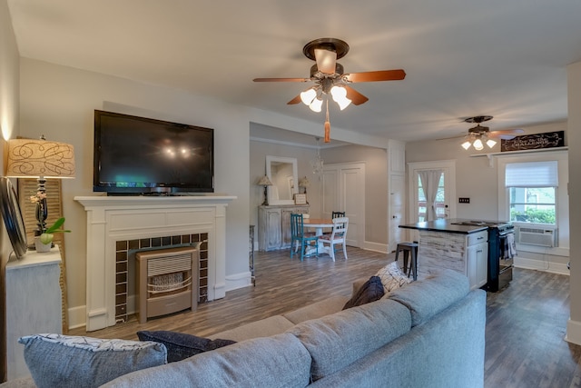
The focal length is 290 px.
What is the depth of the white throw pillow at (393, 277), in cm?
197.6
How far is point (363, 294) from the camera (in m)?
1.771
